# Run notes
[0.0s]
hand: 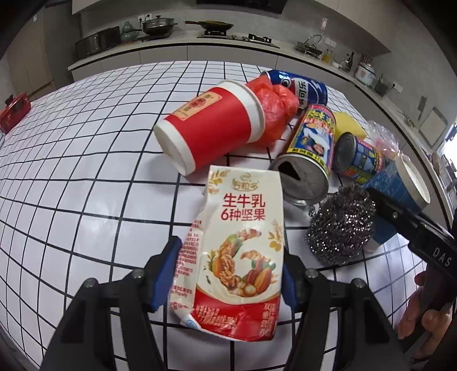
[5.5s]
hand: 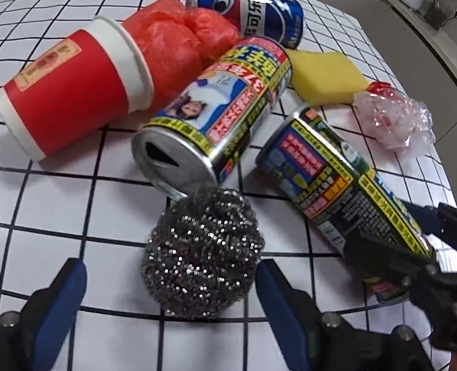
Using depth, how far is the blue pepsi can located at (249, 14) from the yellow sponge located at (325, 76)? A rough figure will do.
9cm.
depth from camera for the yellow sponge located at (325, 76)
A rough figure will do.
24cm.
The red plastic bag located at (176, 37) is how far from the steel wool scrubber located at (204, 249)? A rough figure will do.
14cm.
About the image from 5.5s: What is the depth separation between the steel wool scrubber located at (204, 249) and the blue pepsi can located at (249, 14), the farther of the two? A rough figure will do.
10cm.
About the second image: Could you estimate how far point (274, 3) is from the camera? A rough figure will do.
22cm.
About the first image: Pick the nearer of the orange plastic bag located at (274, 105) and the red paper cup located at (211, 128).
The red paper cup.
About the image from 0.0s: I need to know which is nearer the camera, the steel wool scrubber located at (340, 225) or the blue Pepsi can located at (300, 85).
The steel wool scrubber.
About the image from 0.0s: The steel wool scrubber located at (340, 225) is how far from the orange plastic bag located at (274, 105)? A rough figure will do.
14cm.
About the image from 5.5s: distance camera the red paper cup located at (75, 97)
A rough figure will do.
13cm.
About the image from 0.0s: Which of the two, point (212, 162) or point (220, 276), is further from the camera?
Point (212, 162).
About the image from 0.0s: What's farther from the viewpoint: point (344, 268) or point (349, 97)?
Point (349, 97).
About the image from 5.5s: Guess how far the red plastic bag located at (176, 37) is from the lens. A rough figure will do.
16cm.
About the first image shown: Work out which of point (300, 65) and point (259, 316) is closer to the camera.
Point (259, 316).
